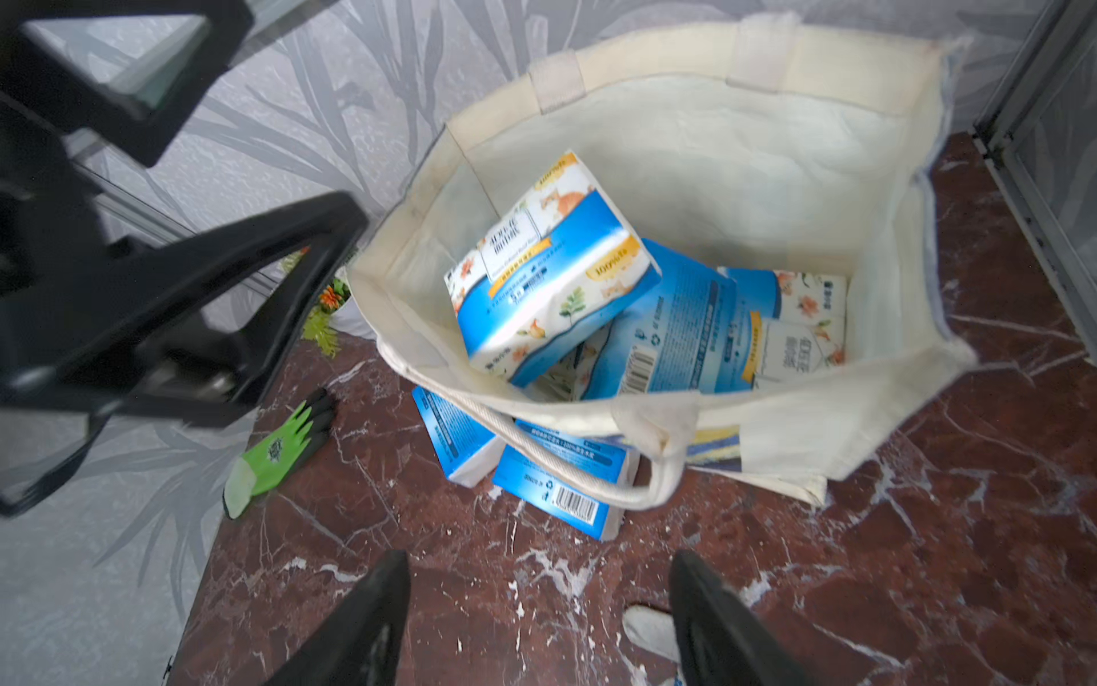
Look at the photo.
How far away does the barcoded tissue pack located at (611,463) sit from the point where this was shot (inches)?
14.8 in
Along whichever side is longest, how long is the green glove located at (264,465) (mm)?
248 mm
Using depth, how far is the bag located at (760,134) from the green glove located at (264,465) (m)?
0.805 m
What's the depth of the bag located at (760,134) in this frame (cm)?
26.7 cm
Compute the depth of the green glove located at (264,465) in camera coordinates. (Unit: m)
0.660 m
